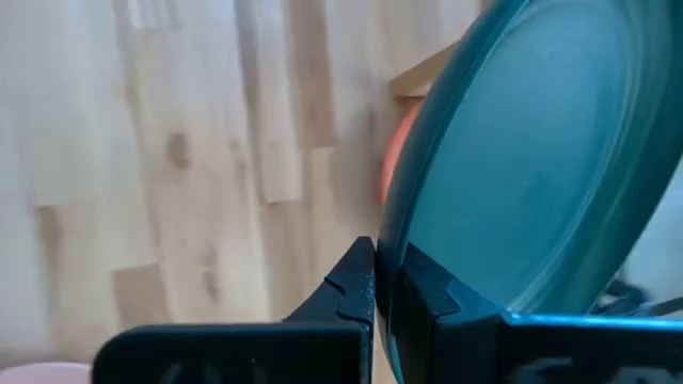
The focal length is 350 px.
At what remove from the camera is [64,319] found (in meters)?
0.29

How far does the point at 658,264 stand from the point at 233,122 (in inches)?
24.85

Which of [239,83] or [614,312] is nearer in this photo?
[239,83]

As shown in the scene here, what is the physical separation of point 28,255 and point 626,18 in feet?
1.38

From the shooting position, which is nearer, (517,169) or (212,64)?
(517,169)

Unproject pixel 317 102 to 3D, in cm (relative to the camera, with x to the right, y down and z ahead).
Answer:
(-3.1, -9.1, 35.2)

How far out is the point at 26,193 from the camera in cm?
28.2

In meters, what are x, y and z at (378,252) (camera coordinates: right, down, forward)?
(0.008, 0.016, 0.092)

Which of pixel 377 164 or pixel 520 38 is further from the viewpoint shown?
pixel 377 164

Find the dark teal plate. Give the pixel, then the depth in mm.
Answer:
(534, 160), 137 mm

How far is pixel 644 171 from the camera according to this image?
0.570 ft

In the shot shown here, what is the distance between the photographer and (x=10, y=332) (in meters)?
0.28

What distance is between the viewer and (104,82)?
0.965ft

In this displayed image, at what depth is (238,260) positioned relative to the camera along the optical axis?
337 mm

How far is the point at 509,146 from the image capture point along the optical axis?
12.8cm

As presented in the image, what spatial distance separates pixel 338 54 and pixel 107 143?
0.23 metres

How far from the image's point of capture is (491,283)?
0.476 feet

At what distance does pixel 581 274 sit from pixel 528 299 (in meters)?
0.04
